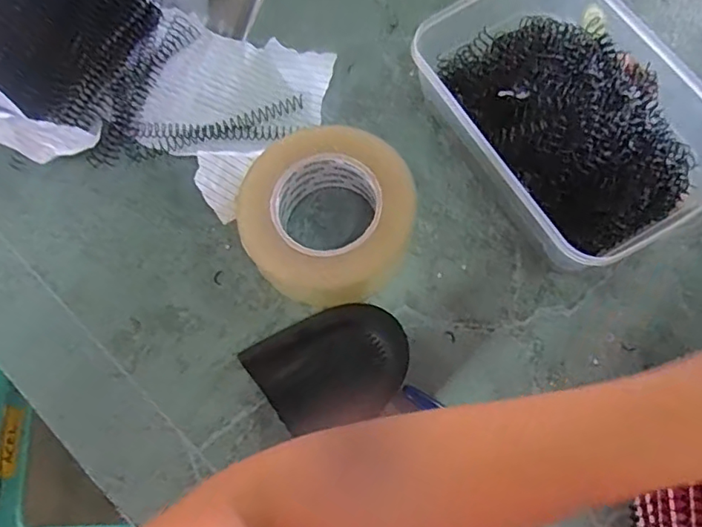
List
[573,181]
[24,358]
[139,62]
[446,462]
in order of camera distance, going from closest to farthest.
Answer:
[446,462] < [573,181] < [24,358] < [139,62]

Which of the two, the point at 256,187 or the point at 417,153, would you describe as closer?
the point at 256,187

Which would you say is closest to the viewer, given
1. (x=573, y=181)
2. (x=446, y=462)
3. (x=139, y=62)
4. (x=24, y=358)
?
(x=446, y=462)

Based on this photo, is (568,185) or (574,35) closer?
(568,185)

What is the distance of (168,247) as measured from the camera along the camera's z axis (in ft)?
1.509

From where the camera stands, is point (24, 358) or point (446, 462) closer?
point (446, 462)

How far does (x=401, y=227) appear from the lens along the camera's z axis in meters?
0.402

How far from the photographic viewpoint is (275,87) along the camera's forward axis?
509mm

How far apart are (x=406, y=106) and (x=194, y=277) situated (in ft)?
0.779

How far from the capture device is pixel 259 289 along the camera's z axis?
1.440 ft

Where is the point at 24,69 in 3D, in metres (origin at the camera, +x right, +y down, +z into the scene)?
(-0.284, -0.169, 0.487)

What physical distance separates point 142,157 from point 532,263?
344mm

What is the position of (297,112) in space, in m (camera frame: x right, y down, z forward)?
(-0.047, -0.135, 0.501)

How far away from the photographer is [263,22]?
551mm

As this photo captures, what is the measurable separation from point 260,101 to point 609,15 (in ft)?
0.990

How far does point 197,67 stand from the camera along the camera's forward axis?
0.533 meters

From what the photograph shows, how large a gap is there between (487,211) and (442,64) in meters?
0.131

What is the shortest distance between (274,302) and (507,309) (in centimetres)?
17.9

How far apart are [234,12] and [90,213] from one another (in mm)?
251

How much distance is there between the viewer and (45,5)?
501mm

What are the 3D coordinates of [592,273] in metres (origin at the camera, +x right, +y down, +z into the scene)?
(0.188, 0.008, 0.434)

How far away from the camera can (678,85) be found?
0.426 metres

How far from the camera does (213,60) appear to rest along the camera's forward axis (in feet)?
1.753
